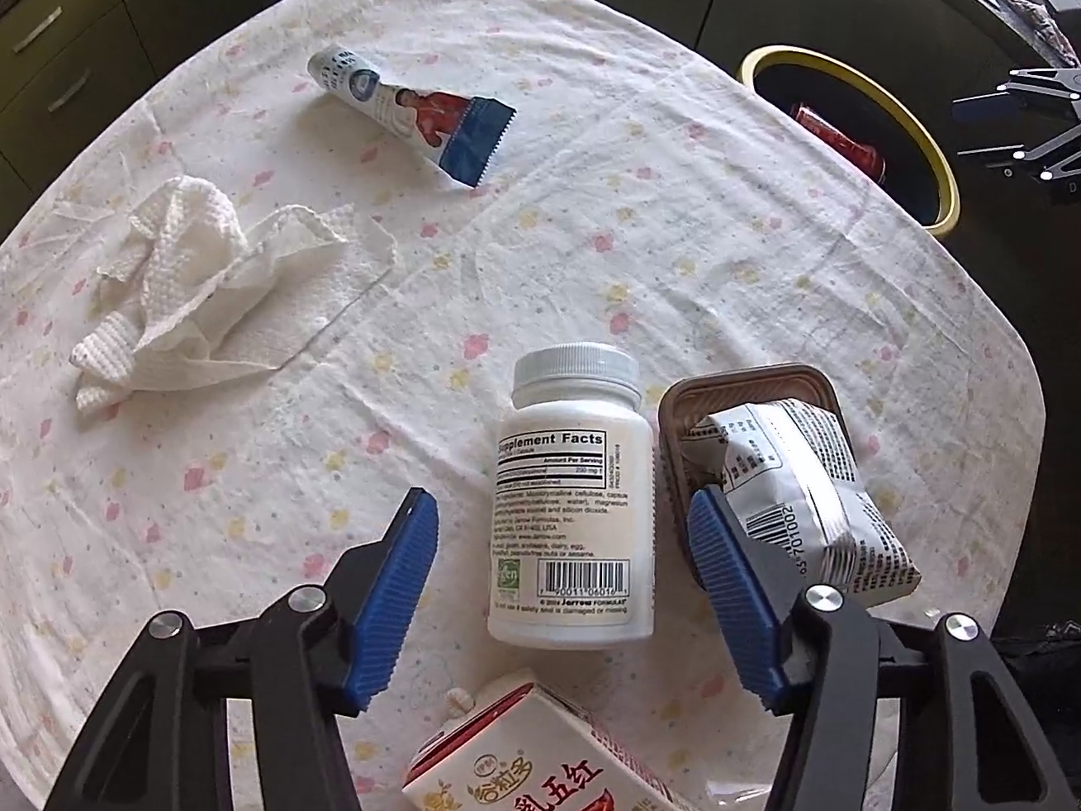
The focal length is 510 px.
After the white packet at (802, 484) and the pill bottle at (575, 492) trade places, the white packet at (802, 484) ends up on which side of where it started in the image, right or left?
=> left
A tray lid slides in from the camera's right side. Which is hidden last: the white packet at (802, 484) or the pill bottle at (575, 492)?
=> the pill bottle
